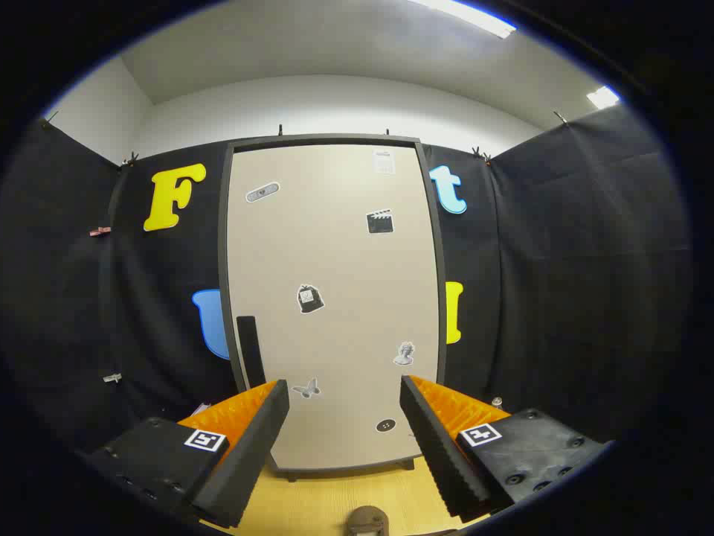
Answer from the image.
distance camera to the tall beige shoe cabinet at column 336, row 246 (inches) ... 15
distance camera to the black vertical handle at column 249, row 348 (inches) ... 14
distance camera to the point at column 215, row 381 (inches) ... 28
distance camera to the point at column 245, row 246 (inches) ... 14
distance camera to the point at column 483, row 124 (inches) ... 50
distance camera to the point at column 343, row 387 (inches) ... 14
